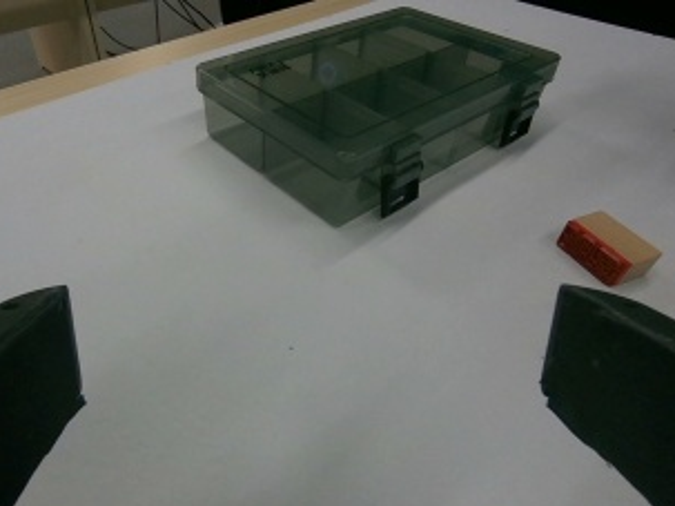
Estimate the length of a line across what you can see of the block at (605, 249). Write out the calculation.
Real size ≈ 2.9 cm
Endpoints: (590, 271), (623, 226)
Size in pixels = √((623 − 590)² + (271 − 226)²) = 56 px
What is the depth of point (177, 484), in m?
0.163
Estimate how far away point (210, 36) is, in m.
0.521
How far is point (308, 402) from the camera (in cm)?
18.7
